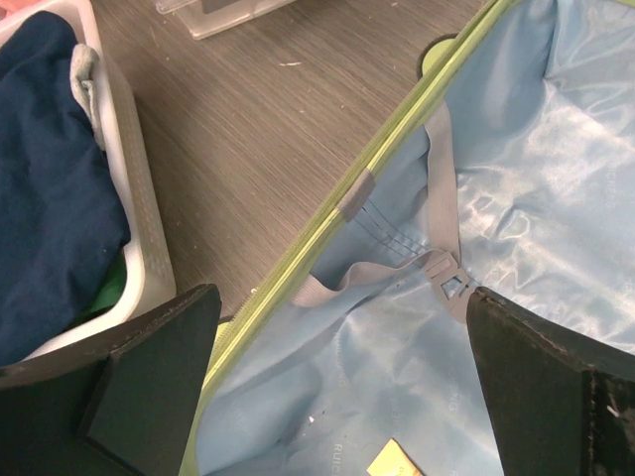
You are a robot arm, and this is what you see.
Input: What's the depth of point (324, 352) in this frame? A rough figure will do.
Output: 337 mm.
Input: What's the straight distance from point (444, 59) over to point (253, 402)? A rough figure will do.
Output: 261 mm.
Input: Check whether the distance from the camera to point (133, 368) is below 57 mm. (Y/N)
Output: N.
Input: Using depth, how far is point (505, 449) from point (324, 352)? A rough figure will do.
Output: 234 mm.
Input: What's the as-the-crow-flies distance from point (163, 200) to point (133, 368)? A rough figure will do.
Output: 390 mm.
